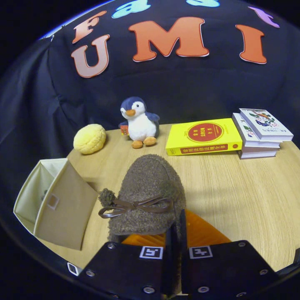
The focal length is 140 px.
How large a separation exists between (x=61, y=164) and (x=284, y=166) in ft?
2.23

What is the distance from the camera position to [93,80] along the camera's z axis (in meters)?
0.71

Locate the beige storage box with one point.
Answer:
[57, 203]

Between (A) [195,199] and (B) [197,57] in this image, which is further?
(B) [197,57]

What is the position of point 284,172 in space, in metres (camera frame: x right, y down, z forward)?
(0.422, 0.082, 0.272)

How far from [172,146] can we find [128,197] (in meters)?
0.35

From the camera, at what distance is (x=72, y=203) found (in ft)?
0.97

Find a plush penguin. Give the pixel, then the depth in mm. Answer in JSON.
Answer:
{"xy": [138, 123], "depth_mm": 536}

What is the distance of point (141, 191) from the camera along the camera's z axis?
0.14 m

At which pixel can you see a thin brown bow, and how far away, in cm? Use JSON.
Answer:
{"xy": [134, 206], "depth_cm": 12.2}

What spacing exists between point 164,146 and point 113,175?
0.24 meters

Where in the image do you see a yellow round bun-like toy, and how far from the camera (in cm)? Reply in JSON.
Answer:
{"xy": [89, 138], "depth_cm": 57.2}

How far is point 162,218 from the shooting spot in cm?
10.8

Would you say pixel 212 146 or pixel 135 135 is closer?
pixel 212 146

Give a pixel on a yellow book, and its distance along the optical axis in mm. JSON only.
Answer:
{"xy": [203, 136], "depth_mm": 448}

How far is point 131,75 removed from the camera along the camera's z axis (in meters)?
0.63

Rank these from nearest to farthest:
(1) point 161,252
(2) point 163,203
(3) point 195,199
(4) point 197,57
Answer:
(1) point 161,252 → (2) point 163,203 → (3) point 195,199 → (4) point 197,57

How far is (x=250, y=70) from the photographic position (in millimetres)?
414

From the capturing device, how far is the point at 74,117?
3.055 feet

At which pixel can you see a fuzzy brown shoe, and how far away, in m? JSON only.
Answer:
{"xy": [150, 191], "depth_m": 0.137}

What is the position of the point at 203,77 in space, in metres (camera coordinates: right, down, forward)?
(0.234, -0.404, 0.528)

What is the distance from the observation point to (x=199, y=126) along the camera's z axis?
0.51 meters

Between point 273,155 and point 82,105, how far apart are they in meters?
1.18
